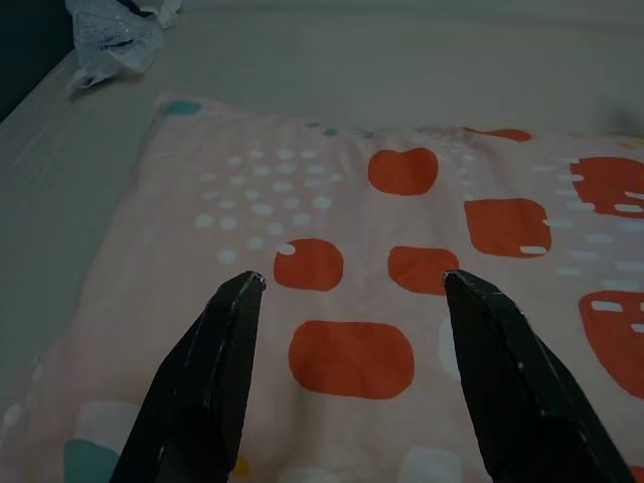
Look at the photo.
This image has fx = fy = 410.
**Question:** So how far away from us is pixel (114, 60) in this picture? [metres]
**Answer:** It's about 0.74 metres away.

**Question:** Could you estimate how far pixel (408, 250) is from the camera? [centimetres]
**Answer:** Close to 29 centimetres.

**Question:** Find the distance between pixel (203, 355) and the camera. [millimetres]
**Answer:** Roughly 76 millimetres.

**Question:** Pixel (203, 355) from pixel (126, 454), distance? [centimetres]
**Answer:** Best guess: 2 centimetres.

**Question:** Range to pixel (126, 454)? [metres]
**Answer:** The camera is 0.06 metres from pixel (126, 454).

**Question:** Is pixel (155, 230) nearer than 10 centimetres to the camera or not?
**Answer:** No.

